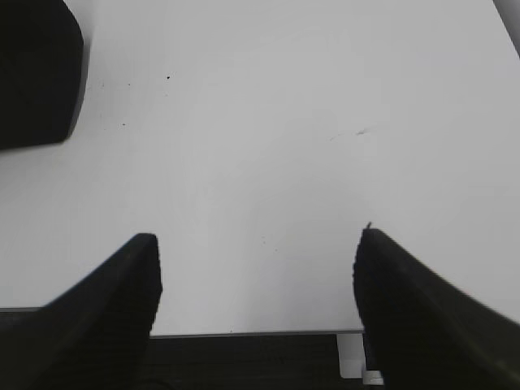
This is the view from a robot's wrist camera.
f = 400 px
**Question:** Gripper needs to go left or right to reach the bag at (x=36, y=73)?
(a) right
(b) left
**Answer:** b

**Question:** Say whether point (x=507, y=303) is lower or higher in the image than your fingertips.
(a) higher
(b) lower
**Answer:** b

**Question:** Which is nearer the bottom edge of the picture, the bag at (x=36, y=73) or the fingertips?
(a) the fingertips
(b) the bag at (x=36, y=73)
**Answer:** a

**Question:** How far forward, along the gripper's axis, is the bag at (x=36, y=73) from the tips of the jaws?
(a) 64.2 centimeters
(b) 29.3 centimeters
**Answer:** b

